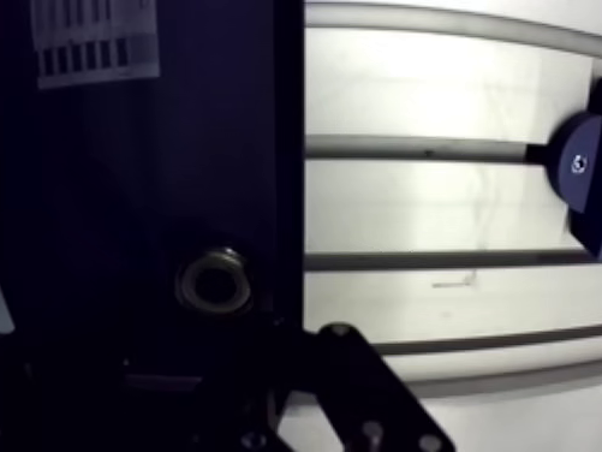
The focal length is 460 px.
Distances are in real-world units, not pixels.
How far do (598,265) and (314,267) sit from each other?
14.7 cm

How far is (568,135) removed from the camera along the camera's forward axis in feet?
0.53

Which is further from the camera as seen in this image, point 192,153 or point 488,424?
point 488,424

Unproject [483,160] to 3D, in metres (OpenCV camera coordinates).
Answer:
(0.075, -0.027, 0.177)

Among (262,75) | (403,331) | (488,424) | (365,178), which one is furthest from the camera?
(488,424)

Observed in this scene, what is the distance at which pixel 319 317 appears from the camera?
206mm

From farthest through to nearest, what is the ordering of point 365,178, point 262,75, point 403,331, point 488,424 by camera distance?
point 488,424
point 403,331
point 365,178
point 262,75

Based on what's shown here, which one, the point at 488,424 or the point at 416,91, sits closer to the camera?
the point at 416,91

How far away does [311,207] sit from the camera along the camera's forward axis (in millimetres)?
183

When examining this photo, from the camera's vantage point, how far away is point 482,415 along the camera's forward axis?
0.749 ft

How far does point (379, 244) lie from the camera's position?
190 mm

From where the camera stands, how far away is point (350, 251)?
0.19 m

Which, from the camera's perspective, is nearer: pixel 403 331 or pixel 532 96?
pixel 532 96

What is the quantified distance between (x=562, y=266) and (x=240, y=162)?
0.523 ft

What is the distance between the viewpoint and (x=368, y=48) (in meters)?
0.16

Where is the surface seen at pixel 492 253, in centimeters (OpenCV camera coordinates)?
(8.8, 1.2, 19.9)

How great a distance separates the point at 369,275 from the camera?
0.20 m

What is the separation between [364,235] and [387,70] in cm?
6.7

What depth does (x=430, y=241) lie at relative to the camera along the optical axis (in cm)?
19.0

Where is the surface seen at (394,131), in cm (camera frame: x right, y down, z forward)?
(3.5, -3.5, 16.9)

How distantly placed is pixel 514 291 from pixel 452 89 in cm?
10.3

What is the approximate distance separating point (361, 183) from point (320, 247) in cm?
3.2

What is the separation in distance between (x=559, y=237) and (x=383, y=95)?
0.355 ft
